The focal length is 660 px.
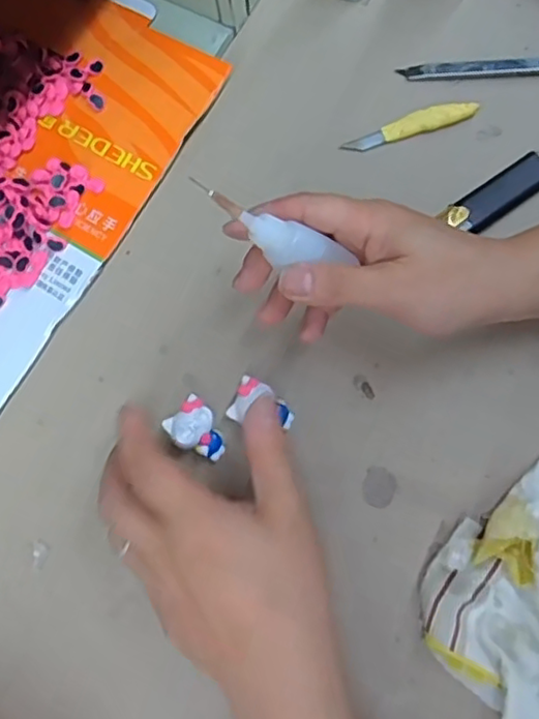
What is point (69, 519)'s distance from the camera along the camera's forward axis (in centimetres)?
38.8

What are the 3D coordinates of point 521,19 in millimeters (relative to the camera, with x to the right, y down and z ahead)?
(179, -240, 436)

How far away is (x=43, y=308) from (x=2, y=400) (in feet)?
0.19

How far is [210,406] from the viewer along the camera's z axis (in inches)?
15.42

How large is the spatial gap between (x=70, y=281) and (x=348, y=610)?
23.9 cm

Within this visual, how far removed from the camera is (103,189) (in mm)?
408

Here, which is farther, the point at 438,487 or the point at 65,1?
the point at 65,1

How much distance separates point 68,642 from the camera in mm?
373

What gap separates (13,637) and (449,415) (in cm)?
26.2

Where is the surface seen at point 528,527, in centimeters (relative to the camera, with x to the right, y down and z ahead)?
(12.7, 7.9, 34.9)

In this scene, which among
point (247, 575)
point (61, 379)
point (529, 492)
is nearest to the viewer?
point (247, 575)

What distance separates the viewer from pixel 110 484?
1.120 ft

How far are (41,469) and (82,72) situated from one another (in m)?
0.25

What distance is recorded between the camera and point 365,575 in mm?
376

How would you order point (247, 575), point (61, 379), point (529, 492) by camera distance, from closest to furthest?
point (247, 575)
point (529, 492)
point (61, 379)

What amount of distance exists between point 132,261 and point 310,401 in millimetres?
142

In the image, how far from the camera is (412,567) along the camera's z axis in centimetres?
37.5

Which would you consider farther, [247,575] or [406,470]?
[406,470]

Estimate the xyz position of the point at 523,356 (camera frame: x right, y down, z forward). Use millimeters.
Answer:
(147, -4, 393)

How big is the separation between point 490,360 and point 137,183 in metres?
0.24

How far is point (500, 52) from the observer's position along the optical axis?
1.428ft

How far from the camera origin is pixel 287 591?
0.30 meters

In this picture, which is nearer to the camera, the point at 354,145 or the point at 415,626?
the point at 415,626
